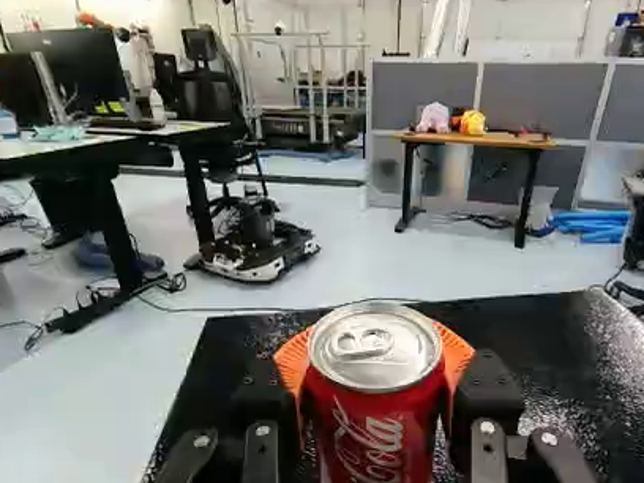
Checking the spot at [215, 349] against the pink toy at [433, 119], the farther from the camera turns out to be the pink toy at [433, 119].
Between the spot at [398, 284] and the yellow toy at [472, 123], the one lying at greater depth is the yellow toy at [472, 123].
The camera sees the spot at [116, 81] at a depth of 2.01 metres.
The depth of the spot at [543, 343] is 0.34 metres.
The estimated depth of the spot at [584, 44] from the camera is 6.27 metres.
